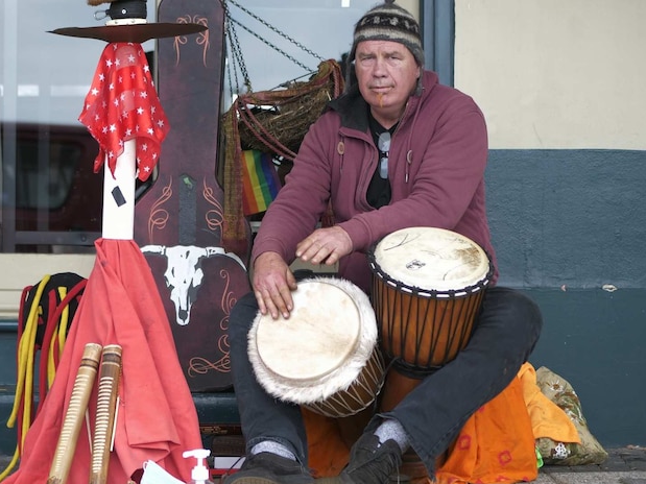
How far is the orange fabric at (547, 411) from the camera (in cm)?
725.8
